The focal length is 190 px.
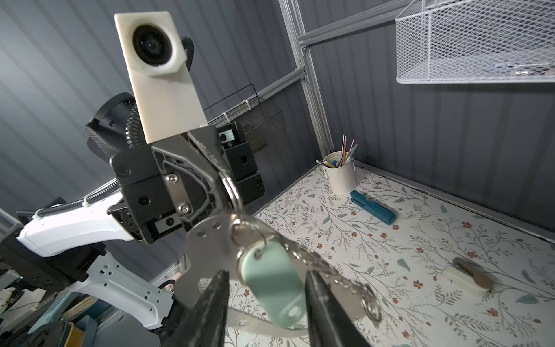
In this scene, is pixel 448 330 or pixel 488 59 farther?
pixel 448 330

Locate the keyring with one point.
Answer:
(207,249)

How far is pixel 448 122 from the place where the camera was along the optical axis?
1.550ft

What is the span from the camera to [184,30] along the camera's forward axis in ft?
1.857

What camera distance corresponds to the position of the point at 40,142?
507 mm

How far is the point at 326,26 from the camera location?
1.973 ft

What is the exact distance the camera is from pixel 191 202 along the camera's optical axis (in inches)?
5.28

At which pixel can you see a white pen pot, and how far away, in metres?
[341,177], 0.663 metres

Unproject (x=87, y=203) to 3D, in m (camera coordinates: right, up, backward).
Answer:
(-0.274, -0.049, -0.297)

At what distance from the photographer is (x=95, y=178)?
0.582 metres

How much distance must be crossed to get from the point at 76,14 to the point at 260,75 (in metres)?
0.497

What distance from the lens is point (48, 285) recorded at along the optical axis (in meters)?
0.326

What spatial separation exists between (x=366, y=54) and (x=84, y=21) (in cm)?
73.5

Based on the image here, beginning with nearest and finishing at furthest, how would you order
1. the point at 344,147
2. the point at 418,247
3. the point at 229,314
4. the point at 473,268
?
the point at 229,314 < the point at 473,268 < the point at 418,247 < the point at 344,147

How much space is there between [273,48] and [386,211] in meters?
0.627

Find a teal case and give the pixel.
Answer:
(373,206)

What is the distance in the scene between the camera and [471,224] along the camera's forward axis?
0.467 metres

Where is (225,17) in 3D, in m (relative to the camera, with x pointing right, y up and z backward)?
(-0.131, 0.443, -0.606)

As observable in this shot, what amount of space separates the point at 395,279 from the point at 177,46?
1.871ft

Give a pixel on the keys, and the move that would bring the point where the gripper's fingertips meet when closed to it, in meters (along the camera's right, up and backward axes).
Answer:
[269, 283], offset (0.002, 0.004, 0.010)

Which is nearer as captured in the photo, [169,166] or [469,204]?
[169,166]
